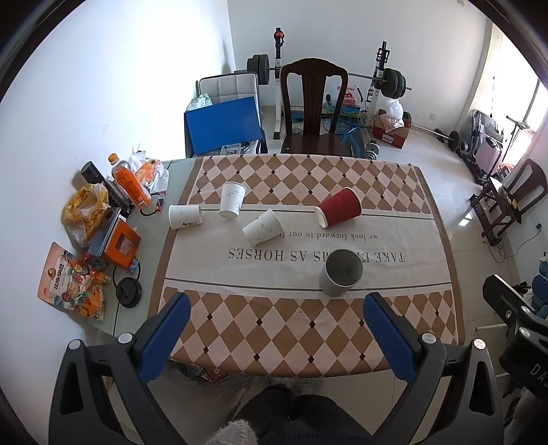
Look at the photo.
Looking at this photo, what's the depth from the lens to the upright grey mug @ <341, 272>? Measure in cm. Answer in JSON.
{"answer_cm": 47.4}

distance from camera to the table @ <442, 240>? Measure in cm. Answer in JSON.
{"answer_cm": 53.9}

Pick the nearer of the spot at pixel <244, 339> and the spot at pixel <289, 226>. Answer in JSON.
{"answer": "spot at pixel <244, 339>"}

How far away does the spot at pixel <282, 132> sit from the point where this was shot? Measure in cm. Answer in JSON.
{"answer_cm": 200.5}

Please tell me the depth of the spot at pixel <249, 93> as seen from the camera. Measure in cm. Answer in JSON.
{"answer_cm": 117.2}

